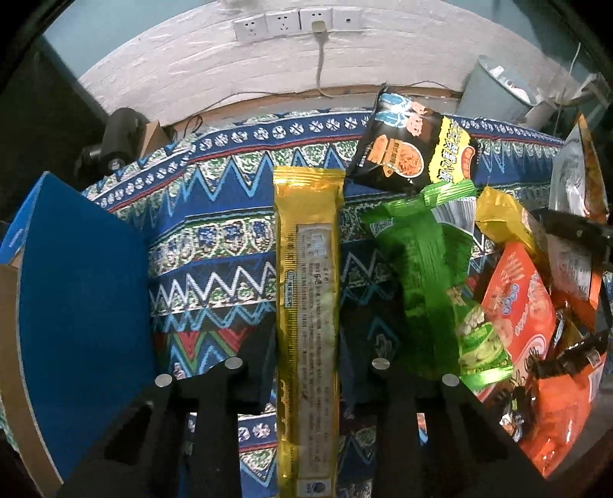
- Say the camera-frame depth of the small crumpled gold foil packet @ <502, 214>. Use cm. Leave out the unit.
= 13.5
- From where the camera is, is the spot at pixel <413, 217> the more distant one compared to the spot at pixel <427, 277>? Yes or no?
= Yes.
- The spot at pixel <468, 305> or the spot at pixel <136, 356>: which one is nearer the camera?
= spot at pixel <468, 305>
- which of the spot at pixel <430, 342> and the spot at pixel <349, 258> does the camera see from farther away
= spot at pixel <349, 258>
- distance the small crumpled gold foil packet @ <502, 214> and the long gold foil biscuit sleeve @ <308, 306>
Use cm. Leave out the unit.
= 16.7
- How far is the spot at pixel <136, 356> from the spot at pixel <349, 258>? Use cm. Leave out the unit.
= 16.0
